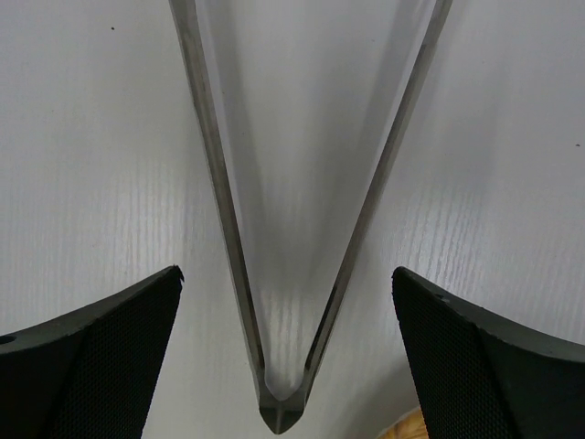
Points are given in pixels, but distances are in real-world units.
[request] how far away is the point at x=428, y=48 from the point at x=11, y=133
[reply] 20.4 cm.
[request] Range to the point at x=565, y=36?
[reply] 15.4 cm.
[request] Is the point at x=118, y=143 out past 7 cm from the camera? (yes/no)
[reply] Yes.
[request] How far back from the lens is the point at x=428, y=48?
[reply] 15.8 cm.
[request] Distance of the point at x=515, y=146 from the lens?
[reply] 16.3 cm.
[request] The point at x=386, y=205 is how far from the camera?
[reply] 17.1 cm.
